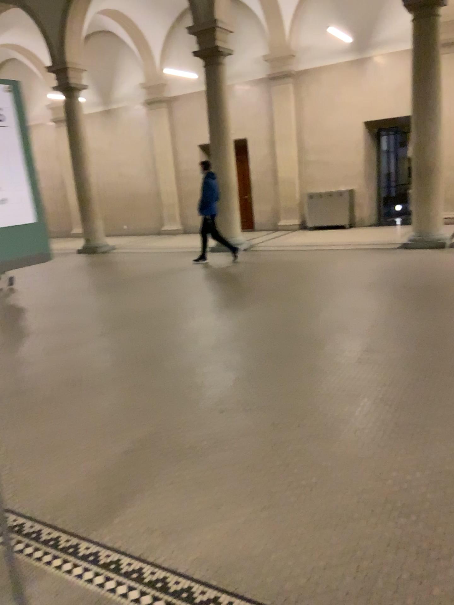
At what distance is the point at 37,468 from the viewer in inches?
117

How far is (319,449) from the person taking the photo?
290 centimetres

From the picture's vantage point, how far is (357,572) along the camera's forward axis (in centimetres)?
200

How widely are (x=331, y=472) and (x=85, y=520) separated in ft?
4.15

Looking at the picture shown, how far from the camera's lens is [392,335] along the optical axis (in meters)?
4.62

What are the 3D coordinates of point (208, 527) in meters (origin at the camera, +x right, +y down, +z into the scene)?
(-0.08, 1.07, 2.33)

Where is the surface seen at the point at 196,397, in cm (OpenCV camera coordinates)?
(-22, 75, 375)

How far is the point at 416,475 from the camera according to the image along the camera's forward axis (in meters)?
2.57

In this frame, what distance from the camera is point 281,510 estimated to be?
2.40 meters

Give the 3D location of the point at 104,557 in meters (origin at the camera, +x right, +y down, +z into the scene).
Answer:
(-0.53, 1.14, 2.20)

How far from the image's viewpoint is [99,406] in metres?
3.74

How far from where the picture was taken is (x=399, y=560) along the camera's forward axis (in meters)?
2.05

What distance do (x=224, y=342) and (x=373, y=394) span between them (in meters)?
1.71

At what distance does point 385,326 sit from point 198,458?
2.69 meters

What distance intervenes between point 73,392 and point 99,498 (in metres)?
1.56

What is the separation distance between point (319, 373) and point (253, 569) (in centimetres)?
208

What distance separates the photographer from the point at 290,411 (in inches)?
134
